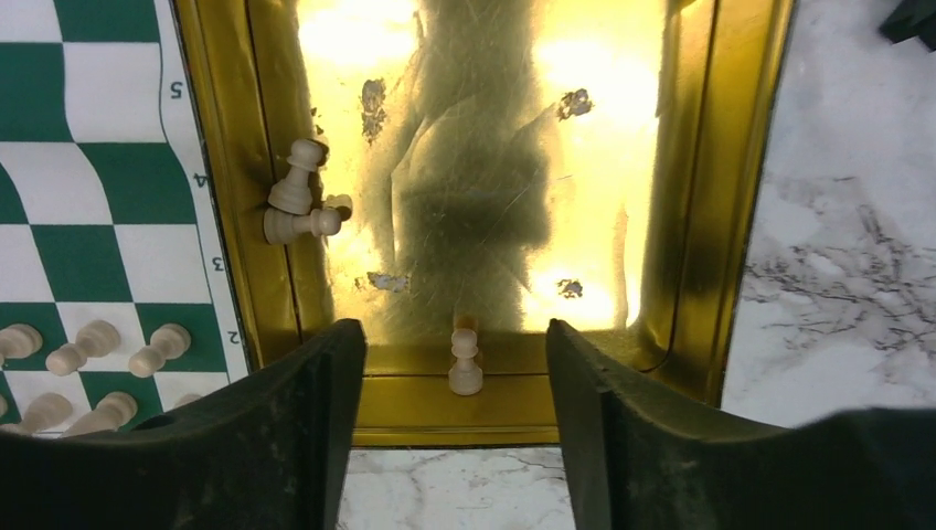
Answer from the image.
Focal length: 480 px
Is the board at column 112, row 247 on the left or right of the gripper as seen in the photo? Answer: Left
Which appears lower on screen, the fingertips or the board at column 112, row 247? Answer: The fingertips
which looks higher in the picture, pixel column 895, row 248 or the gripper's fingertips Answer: Pixel column 895, row 248
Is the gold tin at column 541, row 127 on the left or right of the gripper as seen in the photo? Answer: Right
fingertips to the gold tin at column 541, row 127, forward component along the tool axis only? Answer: 8.0 cm
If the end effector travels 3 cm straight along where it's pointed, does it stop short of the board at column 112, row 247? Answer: Yes
